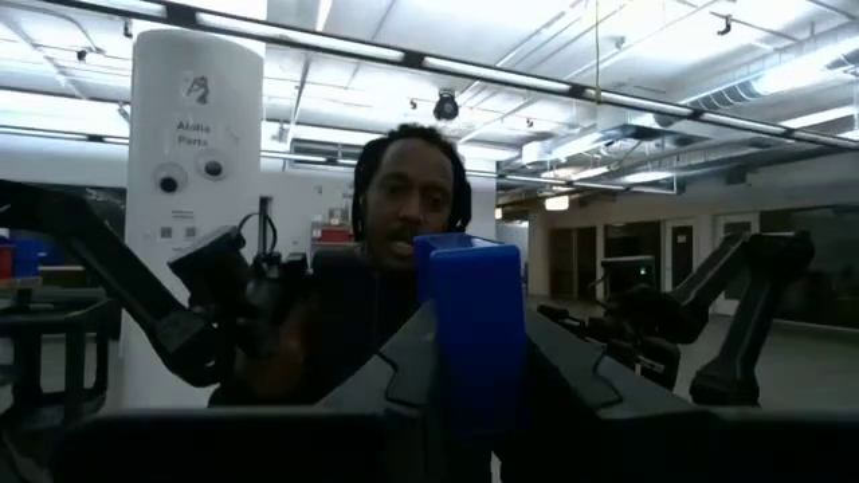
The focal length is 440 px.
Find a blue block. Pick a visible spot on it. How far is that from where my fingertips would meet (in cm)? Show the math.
Where the fingertips would meet: at (474, 316), depth ≈ 10.9 cm
Blue block: at (470, 277), depth ≈ 8.0 cm
Ahead = object depth - fingertip depth = 8.0 - 10.9 = -2.9 cm
Right of the fingertips ≈ -0.4 cm
Down from the fingertips ≈ -1.2 cm
Total distance = √(ahead² + right² + down²) = √((-2.9)² + (-0.4)² + (-1.2)²) = 3.2 cm
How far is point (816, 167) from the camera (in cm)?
486.8
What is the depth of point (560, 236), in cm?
528.1
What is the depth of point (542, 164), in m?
5.217
